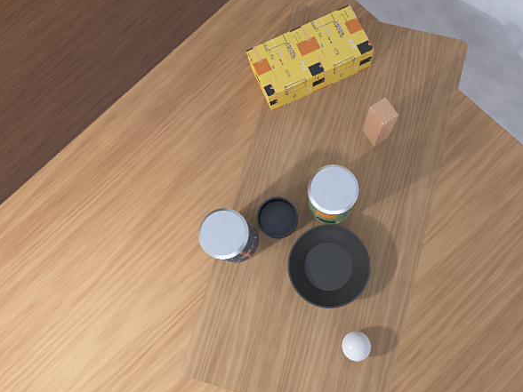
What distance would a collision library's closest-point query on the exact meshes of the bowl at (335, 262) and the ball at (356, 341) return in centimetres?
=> Approx. 4 cm
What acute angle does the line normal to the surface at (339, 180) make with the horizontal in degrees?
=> Approx. 90 deg
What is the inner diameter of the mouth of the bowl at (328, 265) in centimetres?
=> Approx. 11 cm
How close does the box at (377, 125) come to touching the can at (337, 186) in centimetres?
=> Approx. 8 cm
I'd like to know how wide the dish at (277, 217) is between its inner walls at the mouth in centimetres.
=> Approx. 6 cm
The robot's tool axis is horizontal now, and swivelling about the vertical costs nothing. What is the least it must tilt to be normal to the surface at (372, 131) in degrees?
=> Approx. 0 deg
